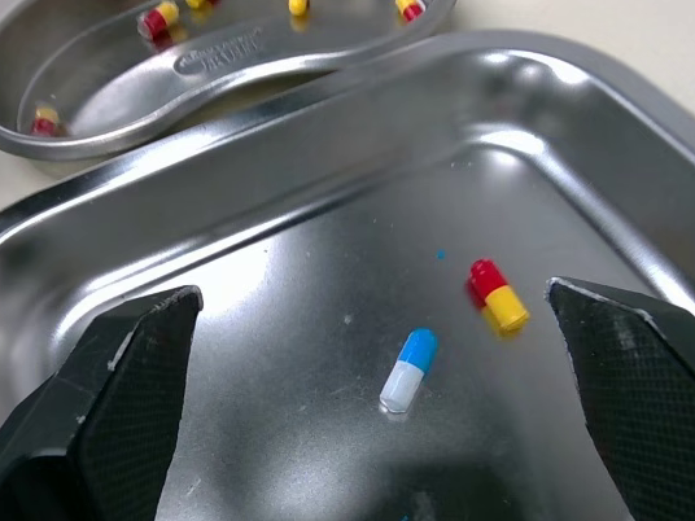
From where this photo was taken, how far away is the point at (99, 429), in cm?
Roughly 6 centimeters from the viewpoint.
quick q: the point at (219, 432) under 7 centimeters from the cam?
nope
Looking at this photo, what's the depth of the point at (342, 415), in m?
Approximately 0.13 meters.
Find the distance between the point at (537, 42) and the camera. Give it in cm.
About 16 centimeters from the camera.
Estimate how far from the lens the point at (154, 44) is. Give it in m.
It's roughly 0.22 meters from the lens.
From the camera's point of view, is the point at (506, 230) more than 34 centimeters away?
nope
